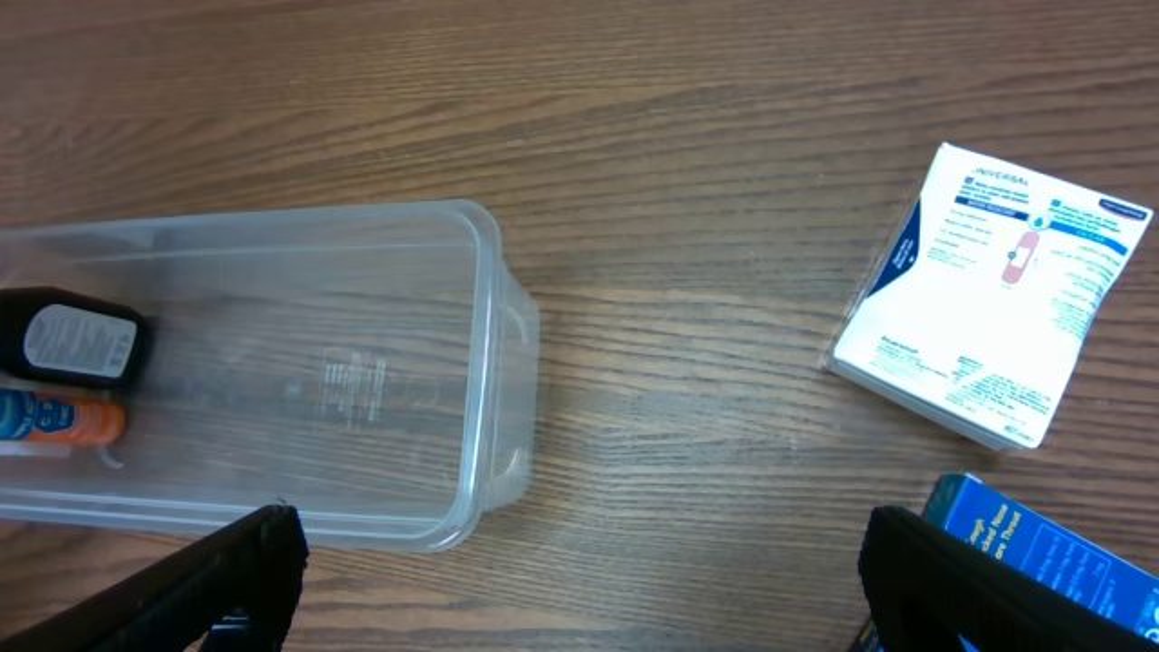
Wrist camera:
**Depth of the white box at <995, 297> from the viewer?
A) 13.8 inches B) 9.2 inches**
B

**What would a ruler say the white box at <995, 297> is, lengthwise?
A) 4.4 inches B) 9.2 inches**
A

